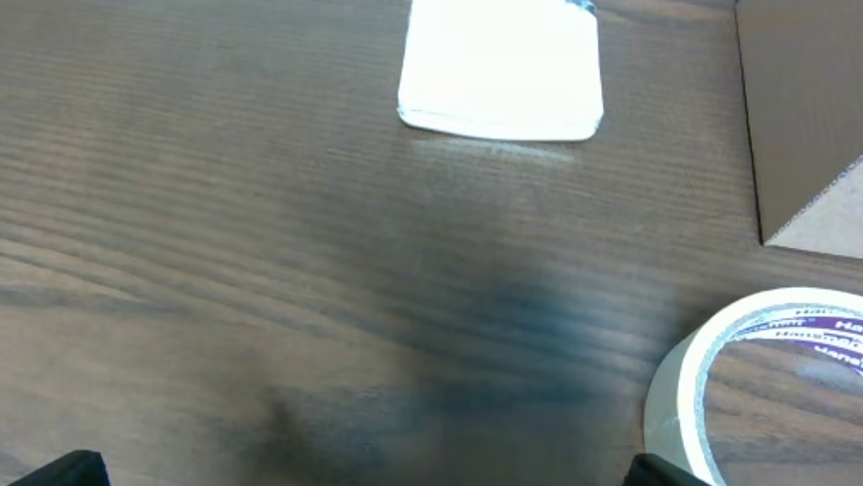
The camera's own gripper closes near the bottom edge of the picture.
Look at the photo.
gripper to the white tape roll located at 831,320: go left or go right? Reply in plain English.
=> To reach the white tape roll located at 831,320, the hand has to go right.
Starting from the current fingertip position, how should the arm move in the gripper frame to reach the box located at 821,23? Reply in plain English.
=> The gripper-frame move from the fingertips to the box located at 821,23 is 16.0 centimeters right, 7.0 centimeters up and 14.1 centimeters forward.
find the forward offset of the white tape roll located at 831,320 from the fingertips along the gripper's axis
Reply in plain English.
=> Only counting the approach direction, the white tape roll located at 831,320 is forward of the fingertip plane by 7.3 centimeters.
